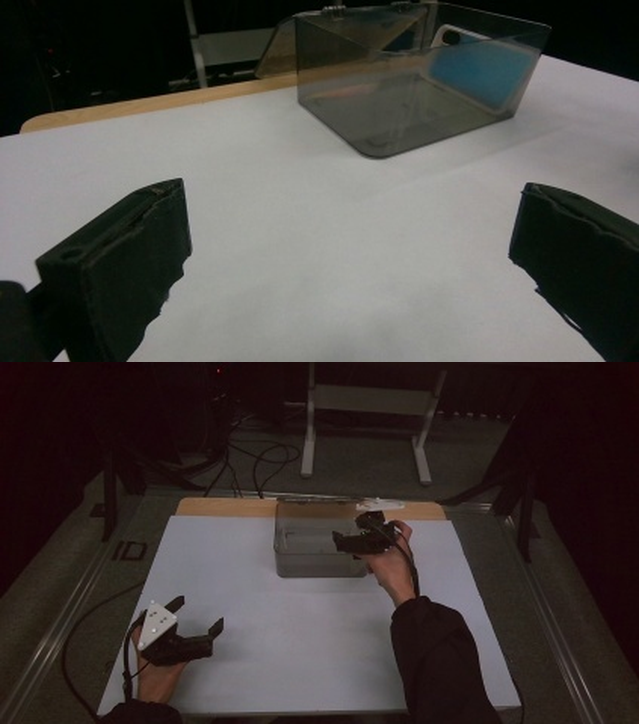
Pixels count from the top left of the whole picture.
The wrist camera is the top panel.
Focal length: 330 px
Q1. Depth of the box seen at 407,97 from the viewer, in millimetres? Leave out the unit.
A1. 280

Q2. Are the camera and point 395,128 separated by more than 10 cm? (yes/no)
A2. yes

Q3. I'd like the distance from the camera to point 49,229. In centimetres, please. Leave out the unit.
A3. 23.1

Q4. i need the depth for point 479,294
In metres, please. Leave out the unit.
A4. 0.197

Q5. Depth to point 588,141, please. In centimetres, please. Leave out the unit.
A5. 34.9

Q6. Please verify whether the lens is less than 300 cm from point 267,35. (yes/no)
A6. yes

